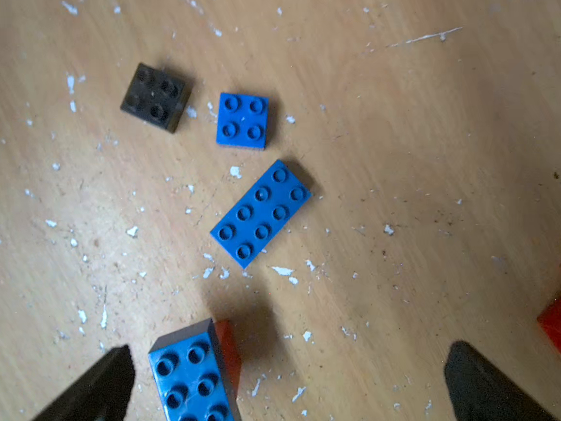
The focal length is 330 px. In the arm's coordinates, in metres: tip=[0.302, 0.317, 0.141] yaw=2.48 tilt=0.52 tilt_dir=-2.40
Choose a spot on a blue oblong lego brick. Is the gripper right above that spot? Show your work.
Blue oblong lego brick: at (277, 196)
Where the gripper would land: (265, 265)
Offset right in the image: about 0.008 m
Offset up in the image: about 0.045 m
Image right, in the arm's axes = (cos(yaw), sin(yaw)) = (cos(2.48), sin(2.48)) = (-0.789, 0.614)
Image up, in the arm's axes = (-sin(yaw), cos(yaw)) = (-0.614, -0.789)
Move = offset right * image right + offset up * image up = 0.008 * (-0.789, 0.614) + 0.045 * (-0.614, -0.789) = (-0.034, -0.031) m
New position = tip + move = (0.302, 0.317) + (-0.034, -0.031) = (0.268, 0.286) m
Distance to move = sqrt((-0.034)^2 + (-0.031)^2) = 0.046 m
Lined up (within 0.02 m)? 0.046 >= 0.02, so no
